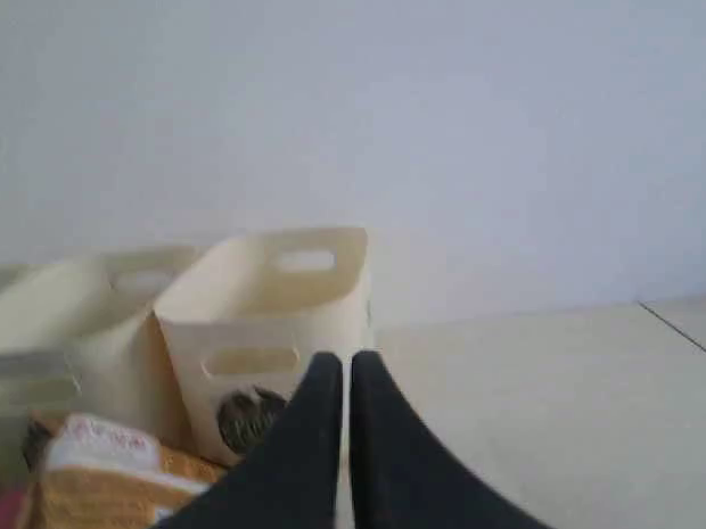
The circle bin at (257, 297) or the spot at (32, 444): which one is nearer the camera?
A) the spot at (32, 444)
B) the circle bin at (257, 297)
A
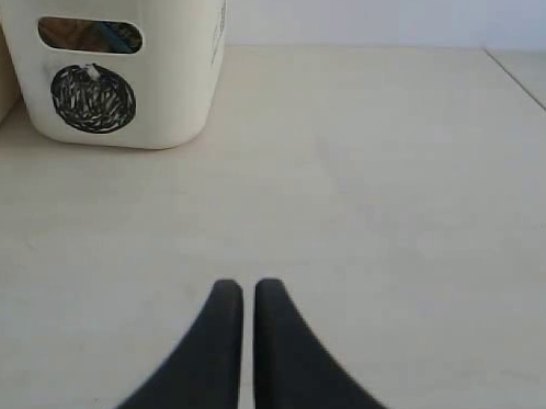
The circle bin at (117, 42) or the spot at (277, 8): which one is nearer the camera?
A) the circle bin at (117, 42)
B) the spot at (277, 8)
A
